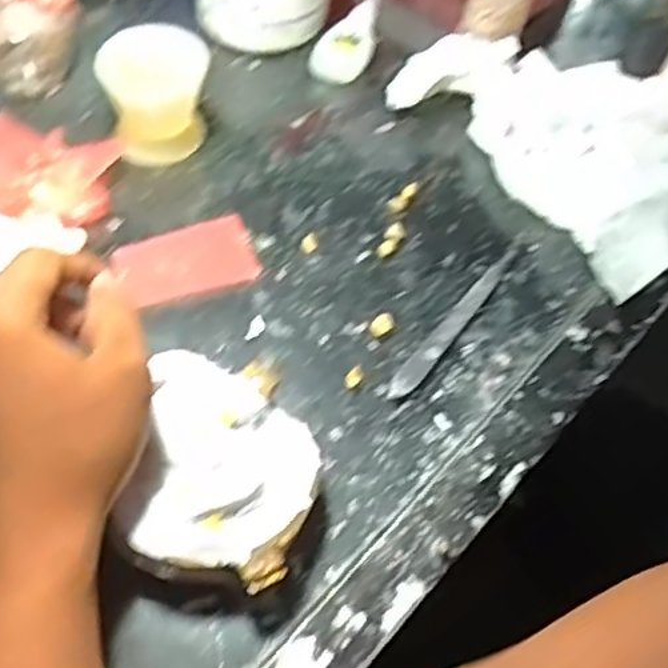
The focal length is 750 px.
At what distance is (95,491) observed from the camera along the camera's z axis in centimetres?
28.1

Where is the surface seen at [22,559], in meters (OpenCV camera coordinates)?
(-0.113, 0.082, 0.261)

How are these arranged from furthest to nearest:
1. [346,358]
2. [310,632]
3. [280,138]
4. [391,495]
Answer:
[280,138]
[346,358]
[391,495]
[310,632]

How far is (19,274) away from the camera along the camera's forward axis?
0.29 metres

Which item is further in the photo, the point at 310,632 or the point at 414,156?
the point at 414,156

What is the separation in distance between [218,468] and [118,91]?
241 mm

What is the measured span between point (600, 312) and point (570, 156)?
111mm

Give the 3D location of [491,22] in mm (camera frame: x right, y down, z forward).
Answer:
(100, -200, 510)

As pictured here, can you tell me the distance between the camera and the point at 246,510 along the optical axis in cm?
32.8

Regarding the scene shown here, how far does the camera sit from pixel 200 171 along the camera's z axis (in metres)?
0.47

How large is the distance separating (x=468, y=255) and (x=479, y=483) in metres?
0.14

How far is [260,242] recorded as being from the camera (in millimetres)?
443

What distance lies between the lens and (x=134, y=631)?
12.65 inches

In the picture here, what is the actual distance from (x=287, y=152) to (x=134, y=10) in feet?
0.61

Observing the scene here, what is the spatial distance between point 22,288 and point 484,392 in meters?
0.24

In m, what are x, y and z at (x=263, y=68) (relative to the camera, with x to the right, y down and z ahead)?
(-0.049, -0.181, 0.525)

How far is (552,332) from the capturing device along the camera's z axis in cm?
43.5

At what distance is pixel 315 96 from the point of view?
0.52 m

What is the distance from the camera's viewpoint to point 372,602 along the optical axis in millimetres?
340

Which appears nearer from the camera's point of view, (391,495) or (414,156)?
(391,495)

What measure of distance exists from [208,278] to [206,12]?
21.1 centimetres

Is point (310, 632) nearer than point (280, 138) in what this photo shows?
Yes

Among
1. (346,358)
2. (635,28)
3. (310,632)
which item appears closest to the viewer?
(310,632)
